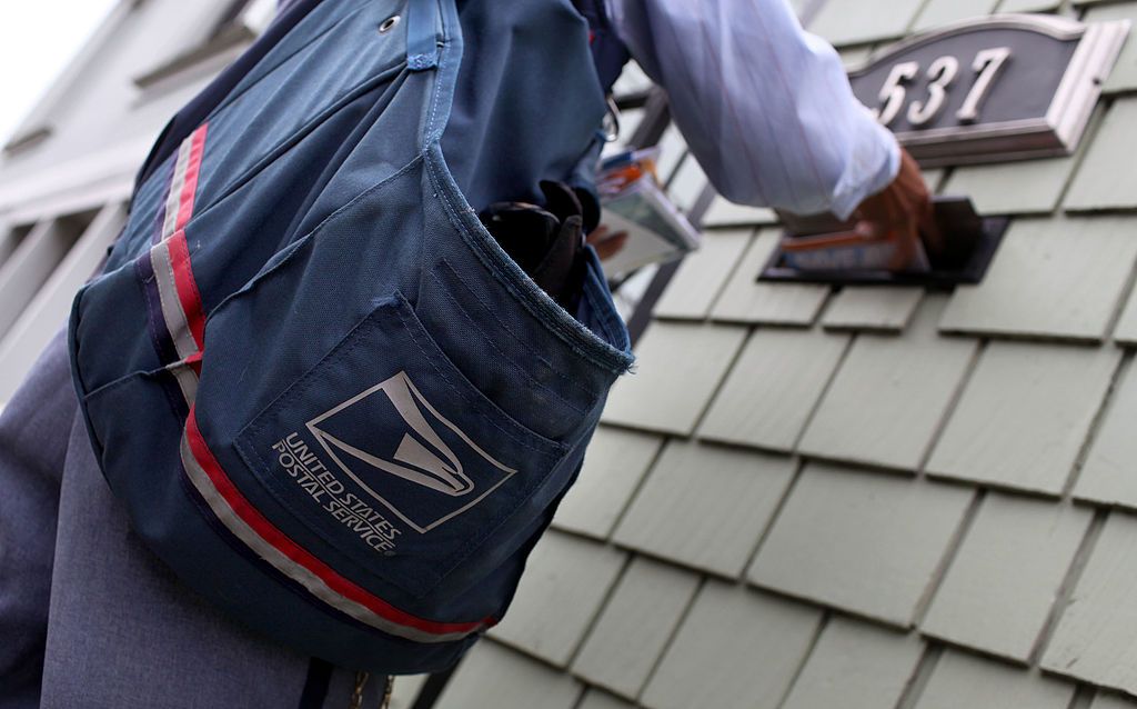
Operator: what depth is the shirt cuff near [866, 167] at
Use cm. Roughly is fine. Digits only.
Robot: 169
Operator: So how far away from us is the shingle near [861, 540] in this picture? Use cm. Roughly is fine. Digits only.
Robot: 175
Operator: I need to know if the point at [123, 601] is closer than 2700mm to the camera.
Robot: yes
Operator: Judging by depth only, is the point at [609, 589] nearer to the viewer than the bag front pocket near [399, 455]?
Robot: no
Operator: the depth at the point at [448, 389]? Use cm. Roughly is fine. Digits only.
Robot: 125
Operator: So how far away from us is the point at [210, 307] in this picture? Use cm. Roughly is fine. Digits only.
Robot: 133
